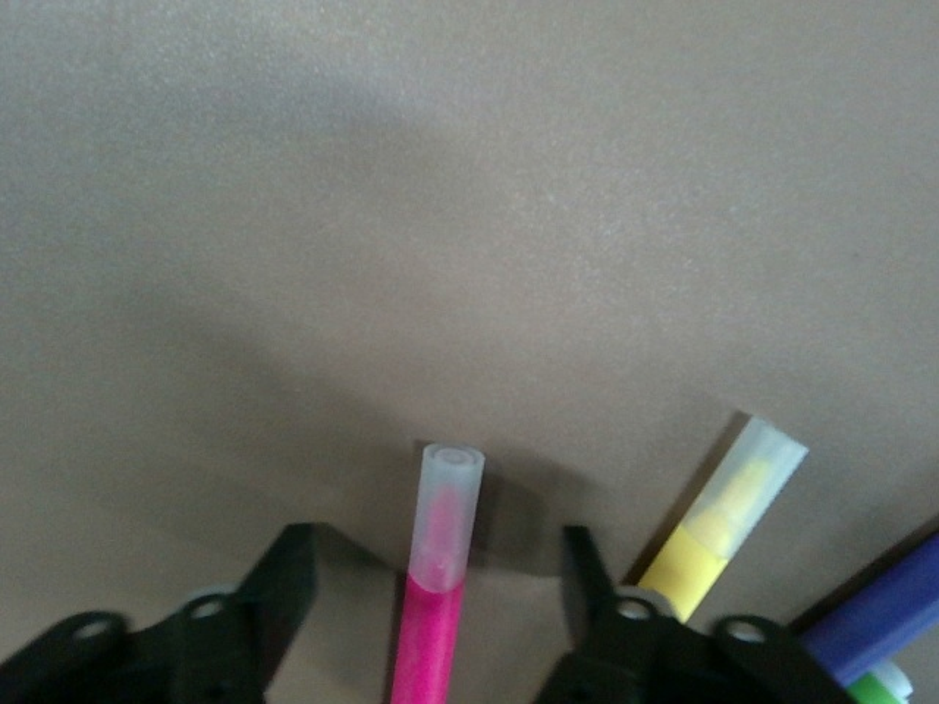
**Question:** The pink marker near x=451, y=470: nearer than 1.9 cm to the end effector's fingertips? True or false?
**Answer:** false

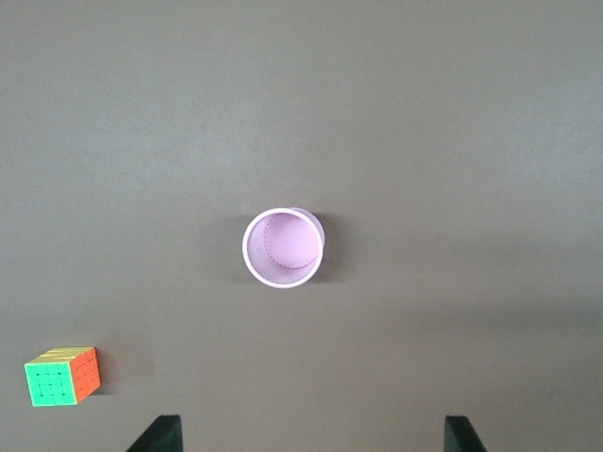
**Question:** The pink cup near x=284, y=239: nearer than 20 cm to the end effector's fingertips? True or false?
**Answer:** false

